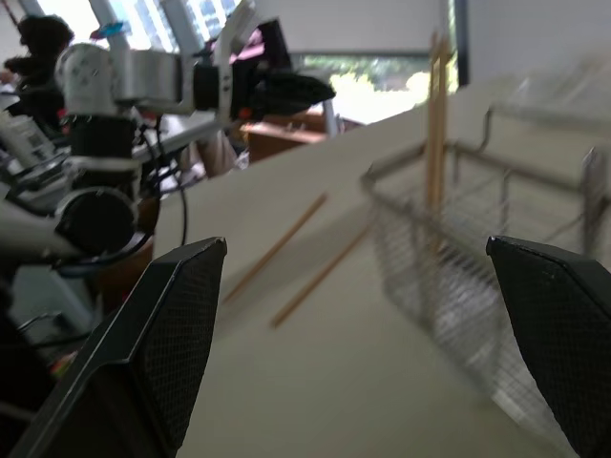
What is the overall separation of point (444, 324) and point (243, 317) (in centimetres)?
19.9

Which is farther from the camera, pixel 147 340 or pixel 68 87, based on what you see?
pixel 68 87

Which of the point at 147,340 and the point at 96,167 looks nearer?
the point at 147,340

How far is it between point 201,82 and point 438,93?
0.23 meters

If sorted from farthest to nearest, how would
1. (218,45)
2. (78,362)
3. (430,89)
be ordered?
(218,45) → (430,89) → (78,362)

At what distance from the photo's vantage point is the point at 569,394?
0.07m

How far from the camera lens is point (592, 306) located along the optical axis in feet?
0.21

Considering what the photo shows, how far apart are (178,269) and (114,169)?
0.35 meters

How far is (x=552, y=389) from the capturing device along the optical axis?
0.08 meters

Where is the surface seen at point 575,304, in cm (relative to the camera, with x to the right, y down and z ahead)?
(5.0, 1.4, 6.8)

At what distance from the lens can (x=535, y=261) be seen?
0.266 feet

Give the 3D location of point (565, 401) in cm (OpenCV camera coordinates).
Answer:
(5.1, 3.3, 7.2)

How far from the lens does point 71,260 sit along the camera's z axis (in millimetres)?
373

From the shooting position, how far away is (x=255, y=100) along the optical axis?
0.40m

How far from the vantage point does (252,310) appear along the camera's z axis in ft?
1.31

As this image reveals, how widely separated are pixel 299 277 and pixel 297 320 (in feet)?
0.22

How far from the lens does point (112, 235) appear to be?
0.37m

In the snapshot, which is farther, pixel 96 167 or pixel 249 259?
pixel 249 259

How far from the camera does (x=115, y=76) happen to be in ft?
1.19

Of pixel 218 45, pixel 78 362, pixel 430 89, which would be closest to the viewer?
pixel 78 362

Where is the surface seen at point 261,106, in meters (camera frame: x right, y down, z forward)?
(-0.042, -0.132, 0.405)

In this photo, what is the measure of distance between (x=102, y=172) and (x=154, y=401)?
36.4cm

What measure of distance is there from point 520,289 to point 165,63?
1.250 ft
